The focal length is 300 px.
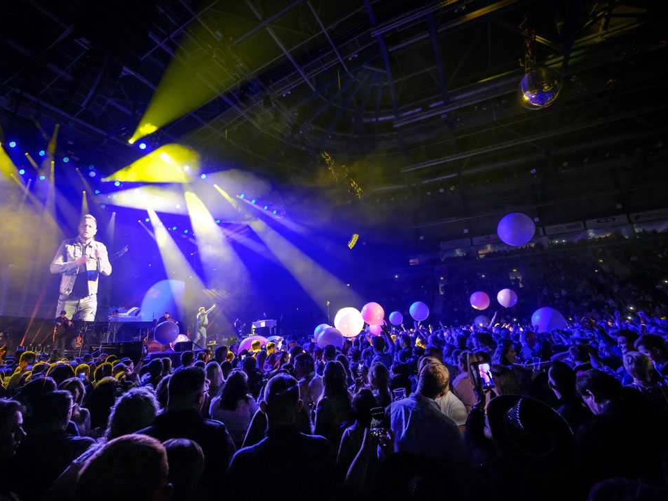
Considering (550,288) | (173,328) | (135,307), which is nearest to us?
(173,328)

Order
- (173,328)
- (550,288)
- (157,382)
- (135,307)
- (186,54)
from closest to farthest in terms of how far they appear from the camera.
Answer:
(157,382), (186,54), (173,328), (135,307), (550,288)

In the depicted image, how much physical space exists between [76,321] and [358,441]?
845 cm

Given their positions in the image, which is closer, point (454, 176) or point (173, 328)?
point (173, 328)

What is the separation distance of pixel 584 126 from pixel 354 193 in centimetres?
835

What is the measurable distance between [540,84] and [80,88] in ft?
27.8

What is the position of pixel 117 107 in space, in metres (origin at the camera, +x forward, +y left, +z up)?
(7.56, 5.51, 3.63)

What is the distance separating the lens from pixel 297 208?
14.3 m

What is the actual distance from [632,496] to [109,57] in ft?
26.2

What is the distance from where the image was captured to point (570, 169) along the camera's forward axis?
13.4 m

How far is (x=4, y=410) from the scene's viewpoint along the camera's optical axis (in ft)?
4.05

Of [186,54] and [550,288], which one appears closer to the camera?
[186,54]

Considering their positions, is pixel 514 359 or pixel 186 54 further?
pixel 186 54

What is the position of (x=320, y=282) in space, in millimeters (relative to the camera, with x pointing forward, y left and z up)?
(18357, 845, -1999)

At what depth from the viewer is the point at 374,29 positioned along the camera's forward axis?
5714 millimetres

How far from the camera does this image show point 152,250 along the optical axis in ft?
47.1

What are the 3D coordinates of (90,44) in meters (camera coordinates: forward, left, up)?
(5.54, 4.54, 3.84)

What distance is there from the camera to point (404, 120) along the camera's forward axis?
944 cm

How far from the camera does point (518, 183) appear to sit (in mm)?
14550

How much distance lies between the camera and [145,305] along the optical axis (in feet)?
47.2

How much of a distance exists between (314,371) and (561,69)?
909 cm

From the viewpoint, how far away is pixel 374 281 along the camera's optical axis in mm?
18194

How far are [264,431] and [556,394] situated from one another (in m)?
2.96
